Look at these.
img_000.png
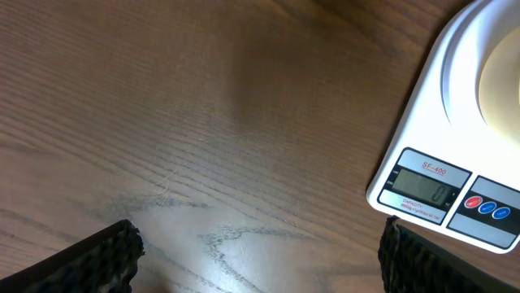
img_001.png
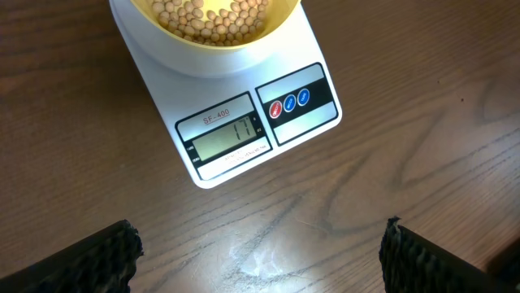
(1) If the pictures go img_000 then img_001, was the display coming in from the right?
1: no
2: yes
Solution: 2
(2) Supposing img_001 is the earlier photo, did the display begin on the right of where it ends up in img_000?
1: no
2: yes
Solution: 1
